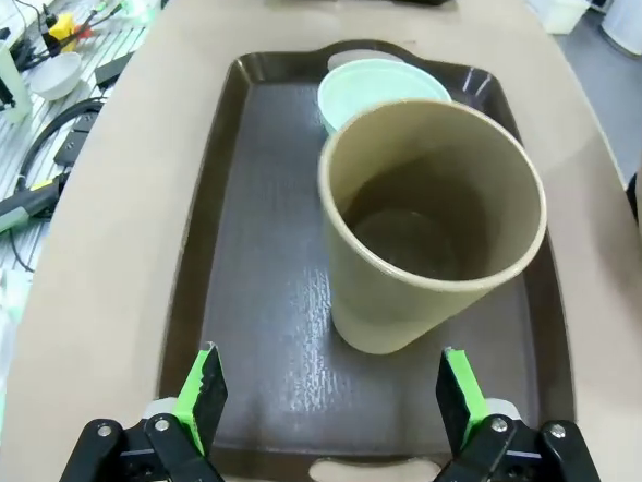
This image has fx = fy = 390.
> How much farther into the scene does the point at (471, 1) lie than the point at (230, 370)?
A: 26.0 centimetres
B: 93.5 centimetres
C: 61.0 centimetres
D: 39.8 centimetres
A
> I want to know how far the point at (26, 305) is from the camera.
A: 57.7 centimetres
B: 27.8 centimetres
B
> dist the point at (471, 1) to the point at (407, 206)?
A: 32.5 centimetres
B: 50.7 centimetres
B
> If you stretched a string from the point at (601, 452) straight to the point at (26, 305), how long would it be?
A: 13.3 centimetres
B: 96.8 centimetres
C: 49.9 centimetres
D: 25.8 centimetres
C
> The point at (407, 206) is how far from the camera?
A: 21.8 centimetres
B: 33.6 centimetres
C: 14.2 centimetres
D: 51.5 centimetres
A
> Find the real distance, not the image one, between the point at (128, 400) and the point at (230, 370).
A: 16.4 centimetres
B: 32.5 centimetres
C: 8.3 centimetres
C
> Estimate the camera's range to the point at (373, 227).
A: 5.7 centimetres
B: 22.3 centimetres
C: 11.3 centimetres
D: 2.9 centimetres
B
